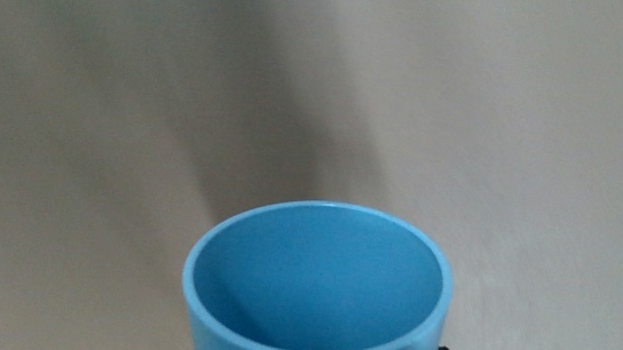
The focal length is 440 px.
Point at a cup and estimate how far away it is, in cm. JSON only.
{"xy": [317, 300], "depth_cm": 18.7}
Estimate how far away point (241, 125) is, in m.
0.250
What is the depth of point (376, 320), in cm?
18.2
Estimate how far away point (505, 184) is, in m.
0.258
